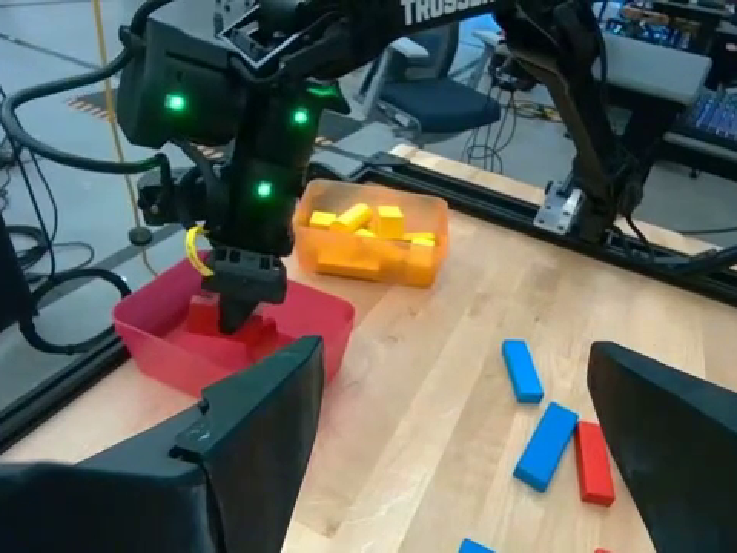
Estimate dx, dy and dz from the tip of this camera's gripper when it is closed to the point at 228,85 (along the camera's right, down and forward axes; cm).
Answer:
(-10.9, -14.2, 22.0)

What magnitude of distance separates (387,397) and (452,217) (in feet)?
1.22

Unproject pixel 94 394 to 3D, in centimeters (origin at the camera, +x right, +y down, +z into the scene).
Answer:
(-23.5, 10.1, 44.9)

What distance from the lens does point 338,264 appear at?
0.60 meters

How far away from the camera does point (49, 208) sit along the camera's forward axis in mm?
2093

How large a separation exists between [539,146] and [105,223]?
2.56 metres

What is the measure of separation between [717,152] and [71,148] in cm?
266.3

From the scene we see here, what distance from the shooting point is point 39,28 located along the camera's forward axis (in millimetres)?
3820

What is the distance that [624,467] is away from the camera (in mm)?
90

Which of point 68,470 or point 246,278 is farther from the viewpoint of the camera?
point 246,278

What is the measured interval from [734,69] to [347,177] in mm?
3536

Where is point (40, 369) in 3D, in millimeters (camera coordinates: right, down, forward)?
(-925, 264, 1489)

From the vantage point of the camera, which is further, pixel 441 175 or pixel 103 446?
pixel 441 175

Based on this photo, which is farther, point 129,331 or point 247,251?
point 129,331

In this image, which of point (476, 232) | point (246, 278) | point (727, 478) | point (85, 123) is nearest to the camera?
point (727, 478)

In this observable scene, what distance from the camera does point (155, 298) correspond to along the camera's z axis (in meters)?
0.48

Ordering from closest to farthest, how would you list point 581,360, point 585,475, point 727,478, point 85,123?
point 727,478 < point 585,475 < point 581,360 < point 85,123

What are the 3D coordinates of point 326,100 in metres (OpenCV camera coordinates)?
(-0.030, -0.128, 0.367)

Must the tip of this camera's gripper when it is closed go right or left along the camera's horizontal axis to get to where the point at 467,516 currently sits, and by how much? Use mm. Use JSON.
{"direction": "right", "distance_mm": 58}

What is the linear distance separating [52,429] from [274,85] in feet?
1.06

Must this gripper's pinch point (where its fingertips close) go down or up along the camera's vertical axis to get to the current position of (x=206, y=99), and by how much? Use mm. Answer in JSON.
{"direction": "up", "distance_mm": 131}

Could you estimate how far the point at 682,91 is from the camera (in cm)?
100.5

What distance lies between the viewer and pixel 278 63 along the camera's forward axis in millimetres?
326

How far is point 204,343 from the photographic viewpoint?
0.51m

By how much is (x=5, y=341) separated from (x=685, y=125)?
6.237 feet

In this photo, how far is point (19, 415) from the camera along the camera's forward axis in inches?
16.26

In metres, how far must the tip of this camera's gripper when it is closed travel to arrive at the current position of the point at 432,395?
0.39
